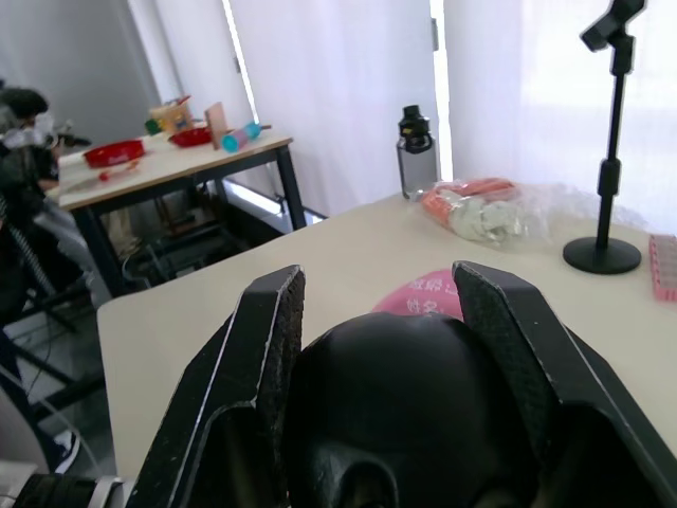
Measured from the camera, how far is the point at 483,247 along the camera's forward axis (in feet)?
2.208

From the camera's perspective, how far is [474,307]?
8.6 centimetres

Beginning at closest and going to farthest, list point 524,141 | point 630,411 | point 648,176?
point 630,411, point 648,176, point 524,141

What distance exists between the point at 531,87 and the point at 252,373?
86.6 centimetres

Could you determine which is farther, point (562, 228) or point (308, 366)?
point (562, 228)

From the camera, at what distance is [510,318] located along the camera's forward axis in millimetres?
69

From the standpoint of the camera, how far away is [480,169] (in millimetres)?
941

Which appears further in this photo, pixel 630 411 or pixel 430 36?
pixel 430 36

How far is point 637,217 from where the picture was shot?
656 mm

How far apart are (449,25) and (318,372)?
982 mm

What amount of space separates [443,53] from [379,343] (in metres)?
0.987

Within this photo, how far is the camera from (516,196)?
27.07 inches

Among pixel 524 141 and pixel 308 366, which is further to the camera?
pixel 524 141

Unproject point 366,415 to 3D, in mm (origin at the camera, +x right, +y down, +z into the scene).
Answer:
(4, 26, 64)

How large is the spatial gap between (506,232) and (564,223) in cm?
10.6

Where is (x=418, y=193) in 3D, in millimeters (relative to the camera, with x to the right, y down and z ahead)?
(166, -118, 888)

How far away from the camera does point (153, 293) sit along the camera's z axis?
0.753 metres

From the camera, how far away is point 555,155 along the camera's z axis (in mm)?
772

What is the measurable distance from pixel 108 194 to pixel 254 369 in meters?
1.394

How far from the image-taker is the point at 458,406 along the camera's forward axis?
65mm

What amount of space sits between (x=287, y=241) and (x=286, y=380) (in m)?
0.783

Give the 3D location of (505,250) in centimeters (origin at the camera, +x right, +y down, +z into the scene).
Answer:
(25.8, 0.4, 64.8)

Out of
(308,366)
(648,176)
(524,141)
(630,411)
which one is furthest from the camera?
(524,141)
